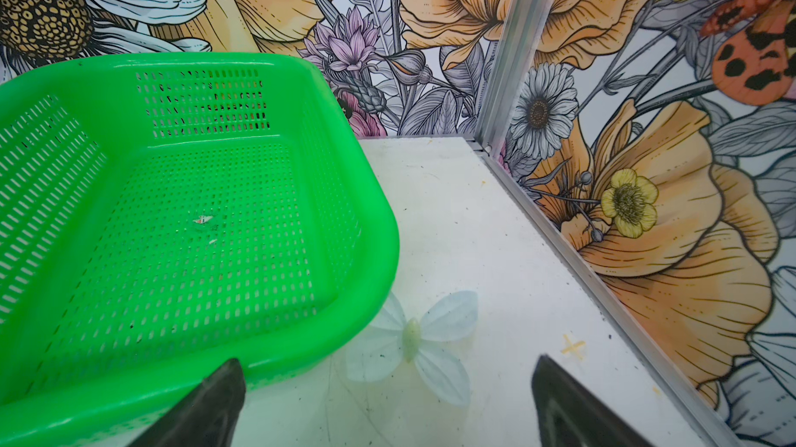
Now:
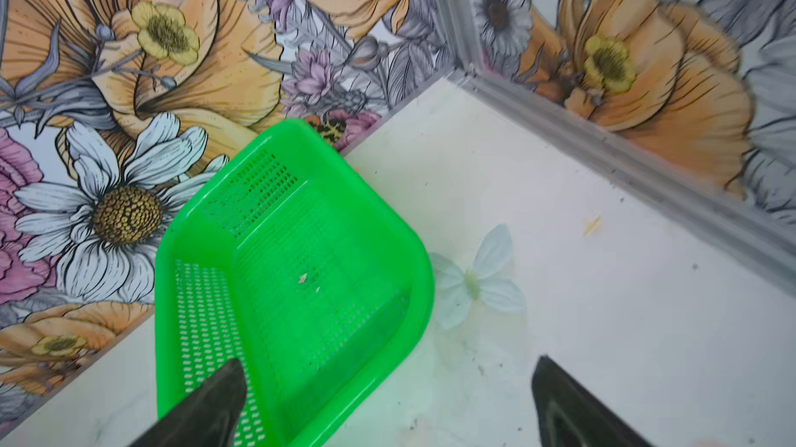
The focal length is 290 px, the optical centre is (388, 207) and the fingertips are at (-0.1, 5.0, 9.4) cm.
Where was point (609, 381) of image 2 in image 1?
out of view
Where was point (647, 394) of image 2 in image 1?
out of view
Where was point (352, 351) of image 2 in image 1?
[204, 338]
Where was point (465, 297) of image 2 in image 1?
[396, 352]
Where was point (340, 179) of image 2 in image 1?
[330, 148]
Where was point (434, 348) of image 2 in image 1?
[322, 398]
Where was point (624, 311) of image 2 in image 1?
out of view
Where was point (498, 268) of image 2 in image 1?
[450, 337]
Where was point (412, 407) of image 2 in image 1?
out of view
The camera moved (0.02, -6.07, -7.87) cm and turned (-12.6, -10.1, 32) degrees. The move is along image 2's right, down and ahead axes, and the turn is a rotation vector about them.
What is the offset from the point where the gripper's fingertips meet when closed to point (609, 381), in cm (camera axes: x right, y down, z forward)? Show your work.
Same point in image 1: out of view, so can't triangulate
Estimated depth: about 21.7 cm
Right of the camera: about 16.6 cm
Down from the camera: about 12.2 cm
From the fingertips = (right, down, depth) - fingertips = (16.6, 12.2, 21.7) - (-0.1, 5.0, 9.4) = (16.7, 7.2, 12.3) cm
If I closed now, would that point be between the fingertips? no
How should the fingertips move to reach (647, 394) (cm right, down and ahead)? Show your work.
Same point in image 1: out of view, so can't triangulate
Estimated depth: about 20.6 cm
Right of the camera: about 18.5 cm
Down from the camera: about 12.4 cm
From the fingertips = (right, down, depth) - fingertips = (18.5, 12.4, 20.6) - (-0.1, 5.0, 9.4) = (18.6, 7.4, 11.2) cm
If I closed now, would that point be between the fingertips? no
